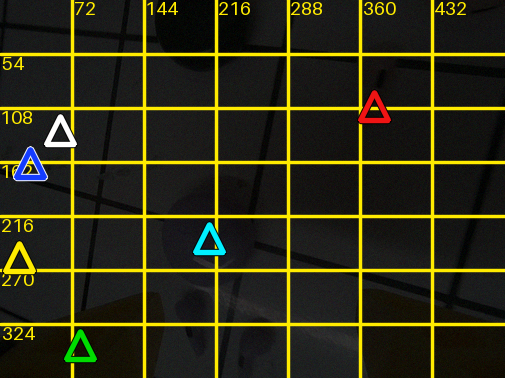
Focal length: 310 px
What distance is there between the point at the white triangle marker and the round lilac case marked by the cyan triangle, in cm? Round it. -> 13
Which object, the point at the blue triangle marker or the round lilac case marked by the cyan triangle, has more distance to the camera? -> point at the blue triangle marker
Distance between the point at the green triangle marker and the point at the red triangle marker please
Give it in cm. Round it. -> 14
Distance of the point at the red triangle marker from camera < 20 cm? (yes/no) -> yes
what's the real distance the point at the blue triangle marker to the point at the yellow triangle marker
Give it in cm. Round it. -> 7
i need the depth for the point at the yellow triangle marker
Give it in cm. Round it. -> 22
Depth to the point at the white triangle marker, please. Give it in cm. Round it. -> 20
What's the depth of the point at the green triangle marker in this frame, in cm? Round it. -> 7
